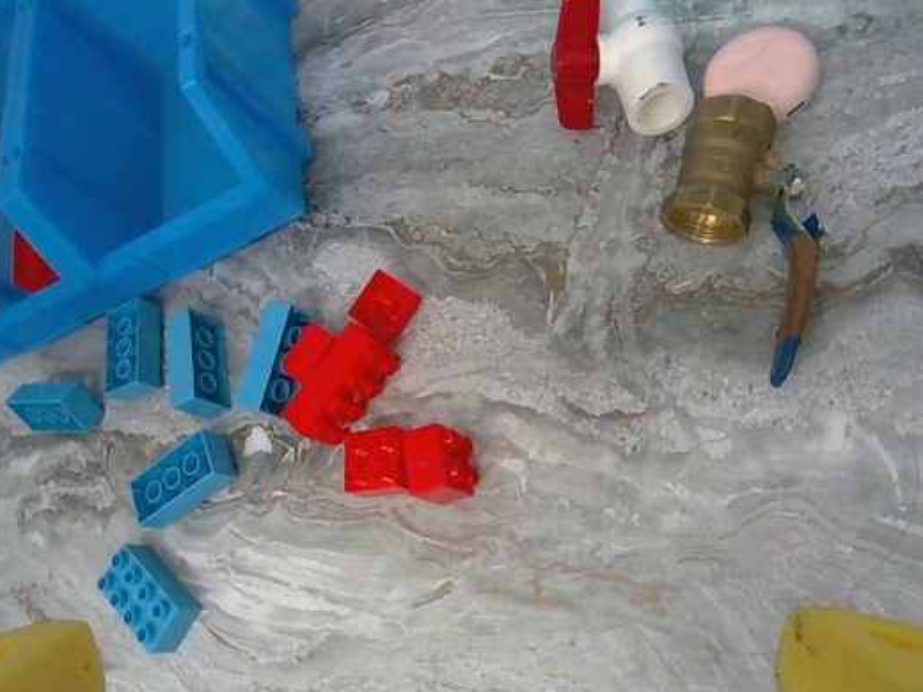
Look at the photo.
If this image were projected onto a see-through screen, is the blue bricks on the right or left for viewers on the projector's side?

left

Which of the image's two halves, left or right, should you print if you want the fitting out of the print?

left

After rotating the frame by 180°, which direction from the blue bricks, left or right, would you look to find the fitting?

left

